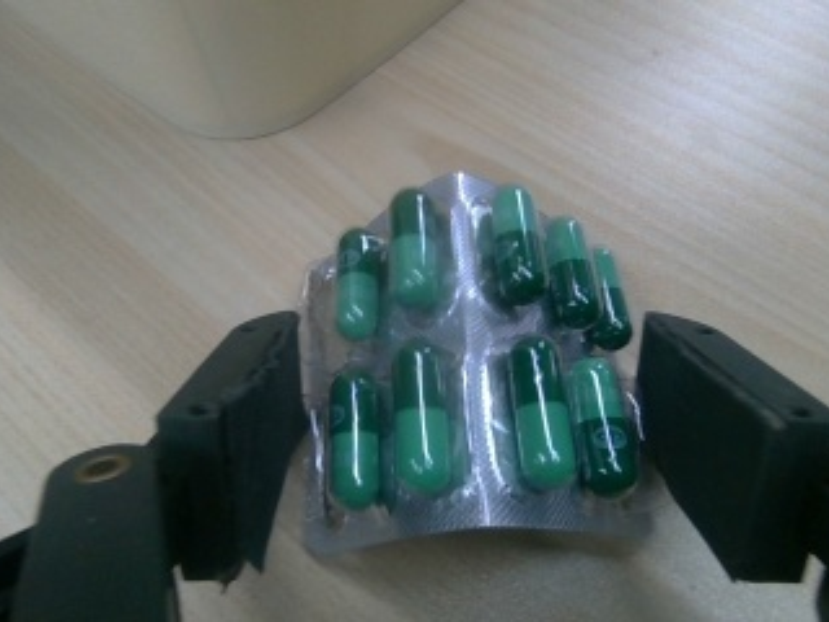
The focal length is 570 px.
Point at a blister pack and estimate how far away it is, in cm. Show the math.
Position in the image: (475, 428)
Edges: (465, 174), (483, 526)
Size in pixels = √((483 - 465)² + (526 - 174)²) = 352 px
Physical size ≈ 5.7 cm
Distance = focal length × physical size / size in pixels = 570 × 5.7 / 352 = 9.2 cm
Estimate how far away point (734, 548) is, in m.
0.068
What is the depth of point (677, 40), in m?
0.156
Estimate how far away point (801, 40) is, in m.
0.156
